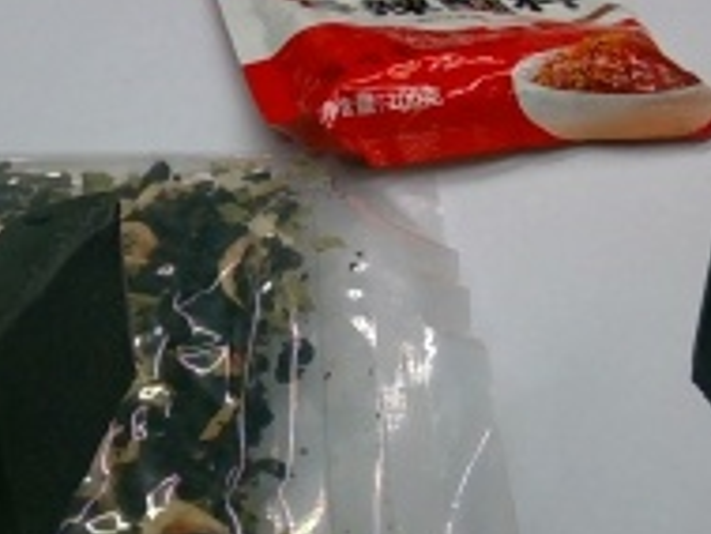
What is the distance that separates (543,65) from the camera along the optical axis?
9.62 inches

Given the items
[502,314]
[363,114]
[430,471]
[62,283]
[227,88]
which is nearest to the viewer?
[62,283]

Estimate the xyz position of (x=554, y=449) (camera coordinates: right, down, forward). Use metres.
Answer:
(0.044, 0.040, 0.178)

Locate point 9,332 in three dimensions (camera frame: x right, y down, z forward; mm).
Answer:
(-32, 6, 76)

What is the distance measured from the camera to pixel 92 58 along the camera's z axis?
0.281 m

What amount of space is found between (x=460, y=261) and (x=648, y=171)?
2.88 inches

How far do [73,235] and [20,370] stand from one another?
0.070ft

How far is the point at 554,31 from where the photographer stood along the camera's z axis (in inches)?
10.19

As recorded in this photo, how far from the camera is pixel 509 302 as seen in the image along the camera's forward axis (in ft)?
0.683

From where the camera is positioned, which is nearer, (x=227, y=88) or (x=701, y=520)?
(x=701, y=520)

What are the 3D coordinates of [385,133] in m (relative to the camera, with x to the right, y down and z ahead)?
(0.009, -0.038, 0.233)

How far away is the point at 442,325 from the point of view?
0.626 ft

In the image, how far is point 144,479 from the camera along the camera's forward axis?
0.147m

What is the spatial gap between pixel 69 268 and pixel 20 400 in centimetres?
1.7

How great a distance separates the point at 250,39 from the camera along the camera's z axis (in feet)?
0.918

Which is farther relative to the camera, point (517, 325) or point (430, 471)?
point (517, 325)

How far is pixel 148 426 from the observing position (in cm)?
15.5

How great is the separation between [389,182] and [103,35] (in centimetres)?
12.6

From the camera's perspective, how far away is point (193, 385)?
0.163 metres

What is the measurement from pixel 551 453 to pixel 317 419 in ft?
0.175

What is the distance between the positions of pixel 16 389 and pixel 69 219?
0.089ft

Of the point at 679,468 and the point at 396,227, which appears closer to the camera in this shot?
the point at 679,468

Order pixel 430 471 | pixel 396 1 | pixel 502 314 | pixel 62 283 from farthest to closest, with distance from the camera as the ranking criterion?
1. pixel 396 1
2. pixel 502 314
3. pixel 430 471
4. pixel 62 283
